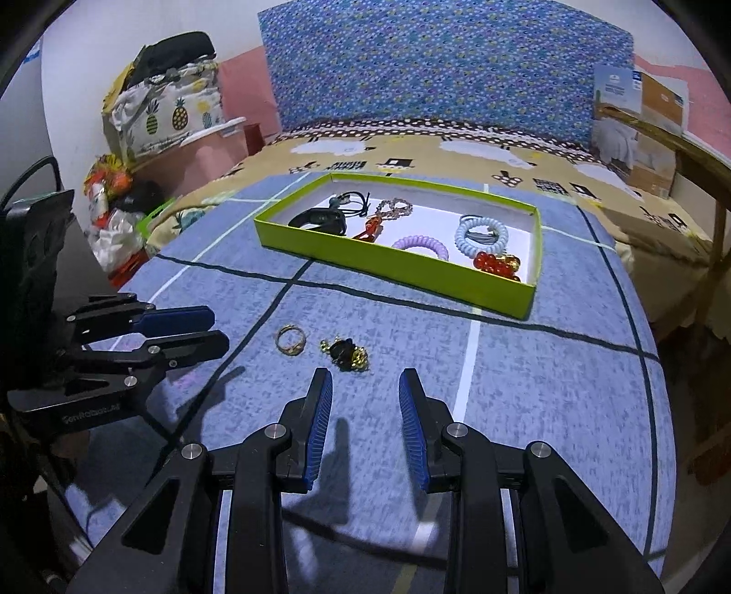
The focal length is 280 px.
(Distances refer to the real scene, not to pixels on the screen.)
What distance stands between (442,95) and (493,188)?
3.530 feet

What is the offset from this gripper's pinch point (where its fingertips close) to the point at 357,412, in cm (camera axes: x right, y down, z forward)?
(-0.5, 2.4, 2.5)

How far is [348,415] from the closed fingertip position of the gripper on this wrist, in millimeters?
36

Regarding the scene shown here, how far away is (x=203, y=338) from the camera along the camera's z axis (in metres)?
0.145

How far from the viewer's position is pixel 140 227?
78.0cm

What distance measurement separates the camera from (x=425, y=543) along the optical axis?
0.315 feet

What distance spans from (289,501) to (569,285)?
273 millimetres

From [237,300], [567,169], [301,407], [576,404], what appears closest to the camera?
[301,407]

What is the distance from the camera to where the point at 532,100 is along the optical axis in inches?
34.51

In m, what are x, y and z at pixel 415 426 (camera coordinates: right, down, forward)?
(0.017, 0.040, 0.087)

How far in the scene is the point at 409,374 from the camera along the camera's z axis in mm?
114

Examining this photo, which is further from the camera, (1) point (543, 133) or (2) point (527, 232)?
(1) point (543, 133)

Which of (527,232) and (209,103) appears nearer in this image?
(527,232)

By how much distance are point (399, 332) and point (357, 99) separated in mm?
1424

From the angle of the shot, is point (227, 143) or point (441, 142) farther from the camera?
point (227, 143)

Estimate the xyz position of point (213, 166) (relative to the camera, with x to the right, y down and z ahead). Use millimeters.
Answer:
(-605, -567, 918)

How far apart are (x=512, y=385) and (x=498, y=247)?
132mm

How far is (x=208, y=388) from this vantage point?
16.8cm

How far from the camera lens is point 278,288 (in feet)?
0.784

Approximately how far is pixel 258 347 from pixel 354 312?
0.076 meters

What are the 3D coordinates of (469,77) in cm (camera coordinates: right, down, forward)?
(49.4, -106.3, 91.1)

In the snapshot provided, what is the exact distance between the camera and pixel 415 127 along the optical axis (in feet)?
3.528

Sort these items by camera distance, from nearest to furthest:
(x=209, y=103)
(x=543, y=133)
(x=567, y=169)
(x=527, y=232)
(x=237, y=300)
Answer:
(x=237, y=300) < (x=527, y=232) < (x=567, y=169) < (x=209, y=103) < (x=543, y=133)

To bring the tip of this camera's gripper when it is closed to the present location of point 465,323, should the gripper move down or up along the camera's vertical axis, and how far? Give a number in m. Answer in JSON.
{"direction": "up", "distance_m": 0.025}

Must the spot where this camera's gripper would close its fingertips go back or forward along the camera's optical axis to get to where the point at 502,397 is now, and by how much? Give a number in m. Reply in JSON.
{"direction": "forward", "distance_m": 0.019}

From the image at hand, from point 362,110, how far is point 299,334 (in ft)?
4.634

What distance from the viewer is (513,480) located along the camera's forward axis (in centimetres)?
6.1
